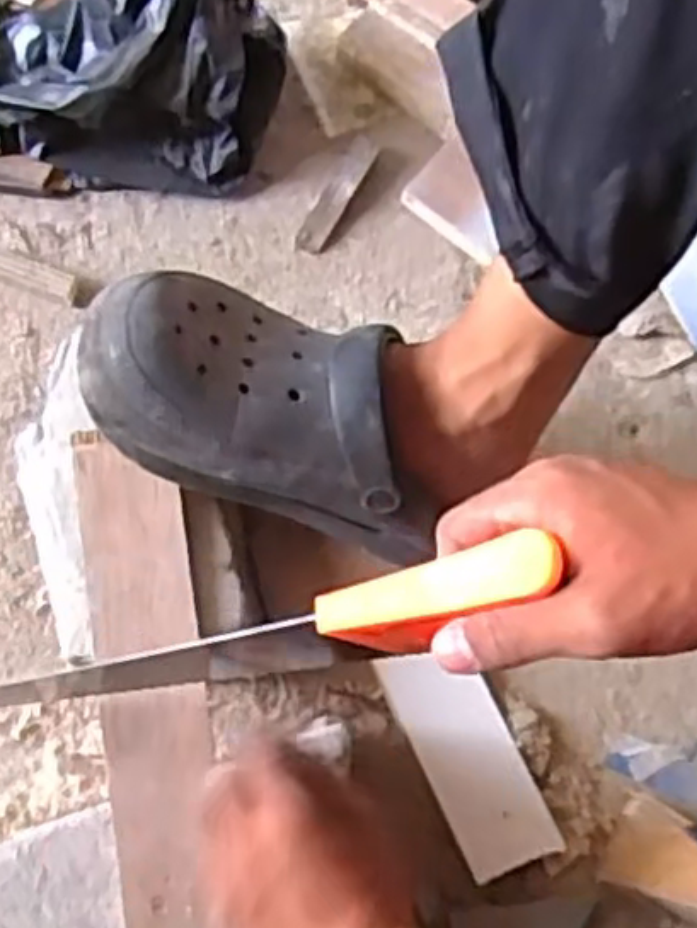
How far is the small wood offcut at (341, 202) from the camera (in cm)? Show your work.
Edges: (370, 139), (305, 253)
Actual span ≈ 9.0 cm
Span in pixels = √((370 - 305)² + (253 - 139)²) = 131 px
Focal length ≈ 1100 px
Depth = focal length × actual span / span in pixels = 1100 × 9.0 / 131 = 75.6 cm
